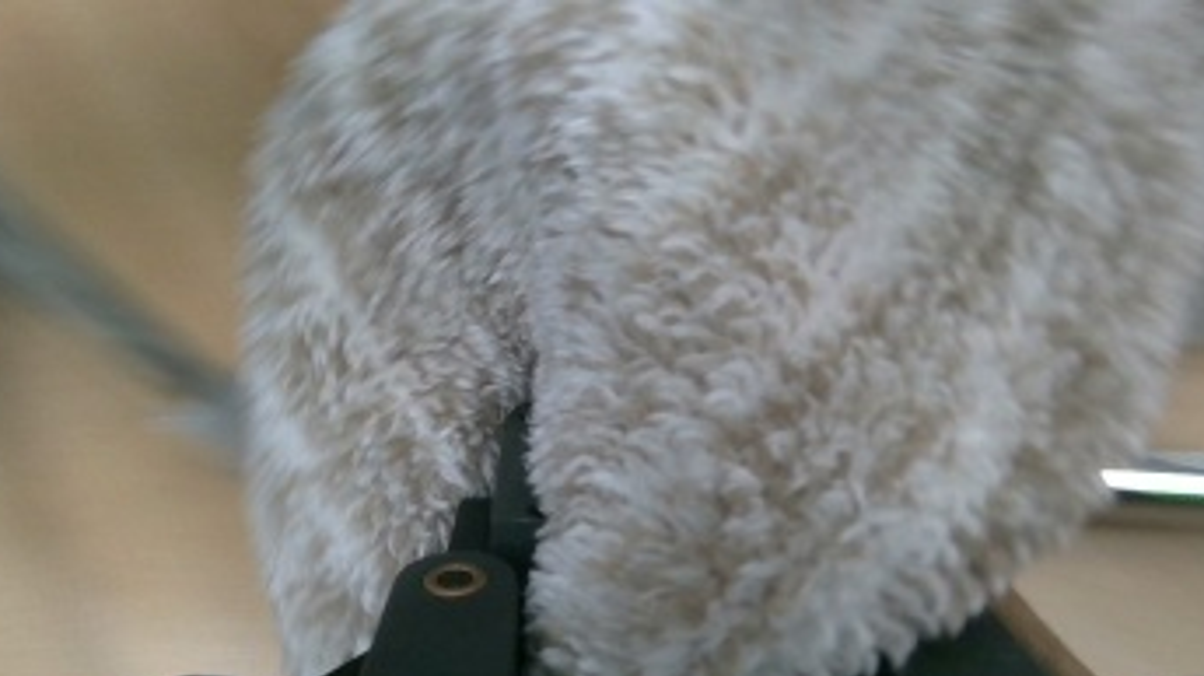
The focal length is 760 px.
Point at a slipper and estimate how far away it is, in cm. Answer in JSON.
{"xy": [747, 352], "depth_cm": 7.5}
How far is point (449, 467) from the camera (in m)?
0.094
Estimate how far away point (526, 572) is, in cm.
7.8
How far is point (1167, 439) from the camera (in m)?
0.119
